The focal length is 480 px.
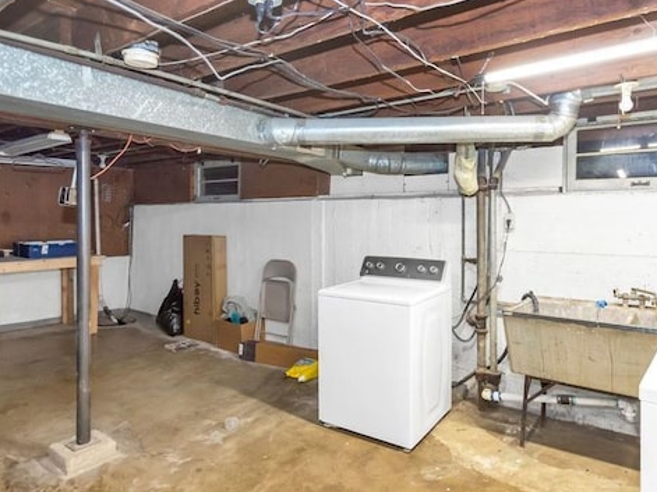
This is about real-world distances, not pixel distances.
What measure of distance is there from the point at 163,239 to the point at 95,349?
1.70 m

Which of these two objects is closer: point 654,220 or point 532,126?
point 532,126

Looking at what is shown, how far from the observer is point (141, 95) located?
2170mm

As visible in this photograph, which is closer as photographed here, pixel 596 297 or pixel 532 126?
pixel 532 126

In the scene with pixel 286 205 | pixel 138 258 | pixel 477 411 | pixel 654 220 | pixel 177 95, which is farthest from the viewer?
pixel 138 258

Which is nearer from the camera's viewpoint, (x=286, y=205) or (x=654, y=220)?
(x=654, y=220)

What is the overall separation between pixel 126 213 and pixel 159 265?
961mm

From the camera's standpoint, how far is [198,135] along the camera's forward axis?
2.49 meters

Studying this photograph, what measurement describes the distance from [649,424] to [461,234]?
2512mm

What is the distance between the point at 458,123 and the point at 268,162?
9.49ft

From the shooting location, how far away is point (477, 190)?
3365 mm

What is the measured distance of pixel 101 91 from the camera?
2.03m

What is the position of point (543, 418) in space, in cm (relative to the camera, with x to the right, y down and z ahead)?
(148, 119, 324)

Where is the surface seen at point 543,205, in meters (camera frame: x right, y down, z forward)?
(1.52, -0.29, 3.30)

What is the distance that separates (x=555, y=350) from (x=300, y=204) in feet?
9.12

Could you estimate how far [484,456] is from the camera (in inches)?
111

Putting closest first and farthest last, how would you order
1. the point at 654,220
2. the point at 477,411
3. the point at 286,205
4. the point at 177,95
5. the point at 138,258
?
the point at 177,95
the point at 654,220
the point at 477,411
the point at 286,205
the point at 138,258

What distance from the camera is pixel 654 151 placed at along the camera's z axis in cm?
292

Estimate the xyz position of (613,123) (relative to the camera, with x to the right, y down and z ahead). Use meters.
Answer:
(1.85, -0.80, 3.00)

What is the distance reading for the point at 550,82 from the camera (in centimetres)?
235

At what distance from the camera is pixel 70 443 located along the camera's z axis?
2905 mm

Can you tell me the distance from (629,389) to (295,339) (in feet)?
9.90

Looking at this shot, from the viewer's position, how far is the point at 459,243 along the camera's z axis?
12.1 feet
